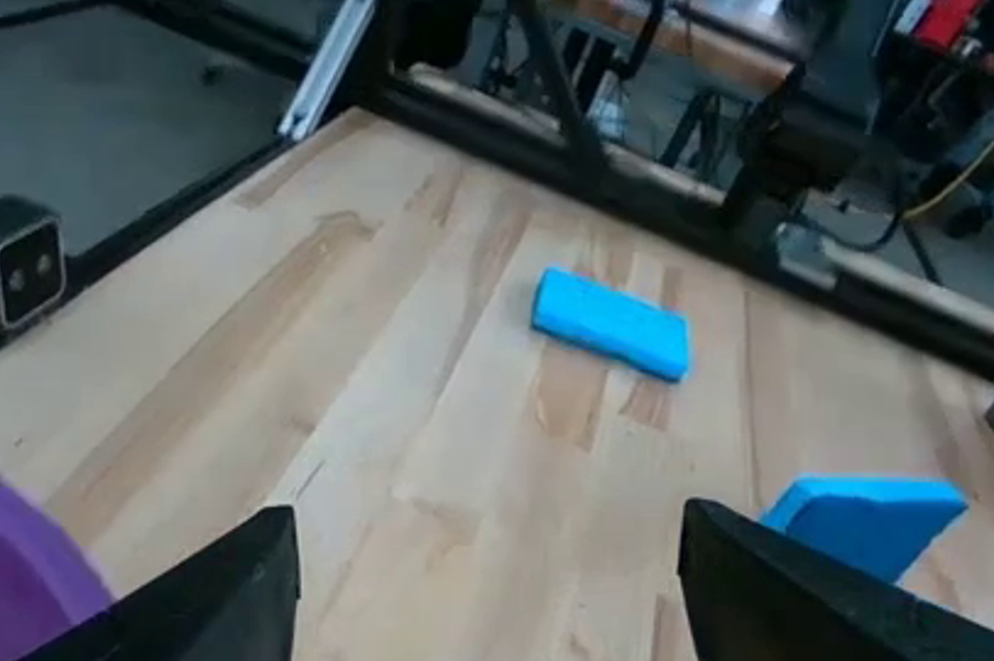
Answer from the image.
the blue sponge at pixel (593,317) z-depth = 51.5 centimeters
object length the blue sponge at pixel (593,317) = 10.5 centimeters
